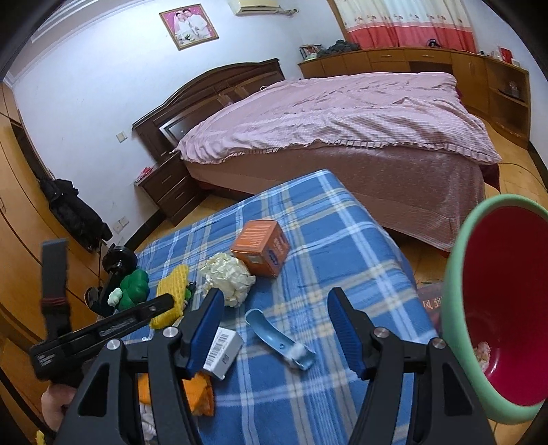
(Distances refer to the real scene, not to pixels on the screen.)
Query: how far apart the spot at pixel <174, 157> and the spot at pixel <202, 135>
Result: 0.30m.
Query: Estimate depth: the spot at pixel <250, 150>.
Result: 0.94m.
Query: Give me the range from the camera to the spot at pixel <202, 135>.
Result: 1.45m.
